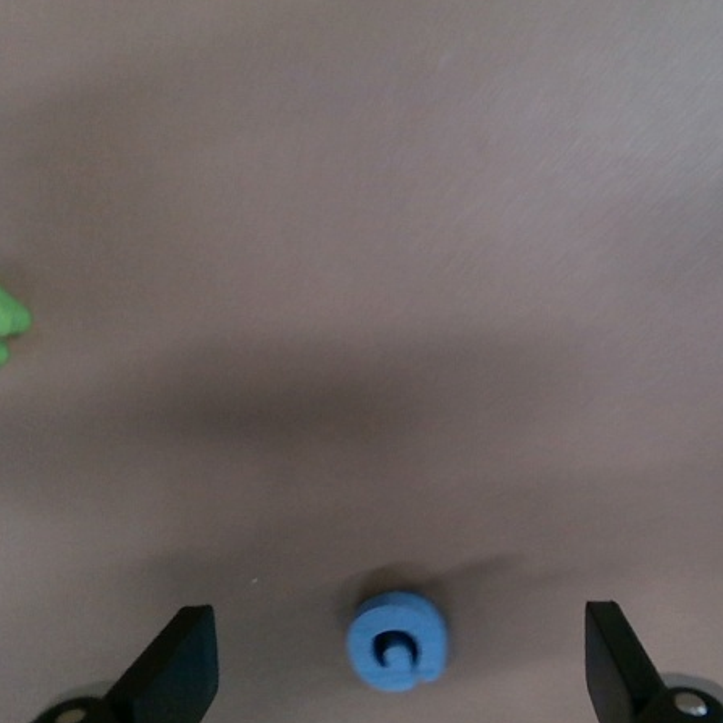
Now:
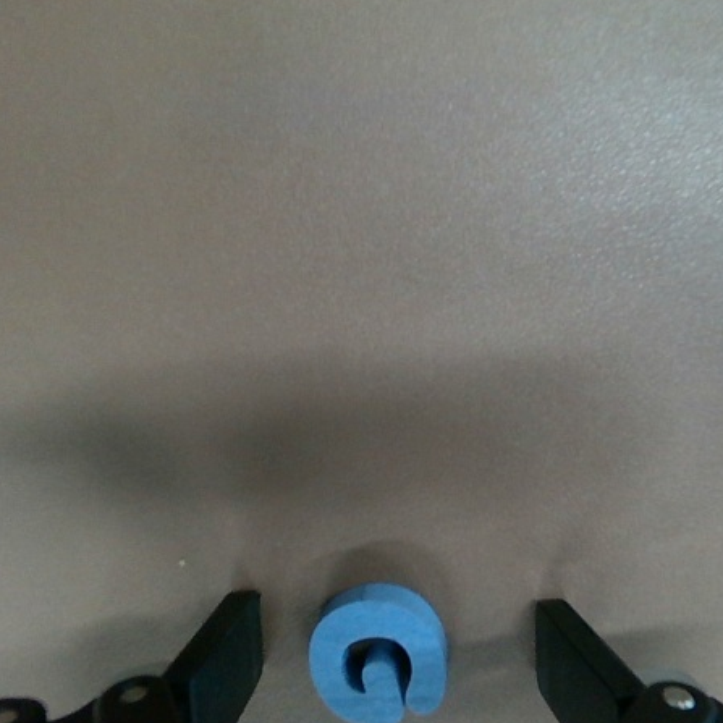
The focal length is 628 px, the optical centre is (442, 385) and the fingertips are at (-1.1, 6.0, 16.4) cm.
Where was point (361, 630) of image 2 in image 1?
[384, 625]
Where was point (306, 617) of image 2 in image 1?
[343, 614]
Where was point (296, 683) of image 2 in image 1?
[338, 660]
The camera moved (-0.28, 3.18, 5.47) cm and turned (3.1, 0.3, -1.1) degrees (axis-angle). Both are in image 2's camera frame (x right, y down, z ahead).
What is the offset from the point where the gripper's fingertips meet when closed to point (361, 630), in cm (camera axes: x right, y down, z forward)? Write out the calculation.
In image 1: (384, 625)
Lens distortion: small
With the camera's turn undone = (384, 625) rotated by (-3.1, -0.3, 1.1) degrees = (374, 664)
Shift in y = 664 - 630 = 34 px
Pixels from centre = 664 - 385 = 279 px
Depth = (focal length * move down - pixels from centre * move ahead) / shift = (628 * 3.18 - 279 * 5.47) / 34 = (1997.04 - 1526.13) / 34 = 470.91 / 34 = 13.9 cm
Right of the camera = (x - centre x) * depth / focal length = (361 - 442) * 13.9 / 628 = -1.8 cm
Down from the camera = (y - centre y) * depth / focal length = (630 - 385) * 13.9 / 628 = 5.4 cm
From the fingertips = (right, down, depth) - fingertips = (-1.8, 5.4, 13.9) - (-1.1, 6.0, 16.4) = (-0.7, -0.6, -2.5) cm
If I closed now, would that point be between the fingertips? yes
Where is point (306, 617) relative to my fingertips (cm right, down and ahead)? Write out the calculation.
In image 1: (343, 614)
Lens distortion: small
With the camera's turn undone = (343, 614) rotated by (-3.1, -0.3, 1.1) degrees = (333, 651)
Shift in y = 651 - 617 = 34 px
Pixels from centre = 651 - 385 = 266 px
Depth = (focal length * move down - pixels from centre * move ahead) / shift = (628 * 3.18 - 266 * 5.47) / 34 = (1997.04 - 1455.02) / 34 = 542.02 / 34 = 15.9 cm
Right of the camera = (x - centre x) * depth / focal length = (306 - 442) * 15.9 / 628 = -3.4 cm
Down from the camera = (y - centre y) * depth / focal length = (617 - 385) * 15.9 / 628 = 5.9 cm
From the fingertips = (right, down, depth) - fingertips = (-3.4, 5.9, 15.9) - (-1.1, 6.0, 16.4) = (-2.3, -0.1, -0.5) cm
If I closed now, would that point be between the fingertips? maybe
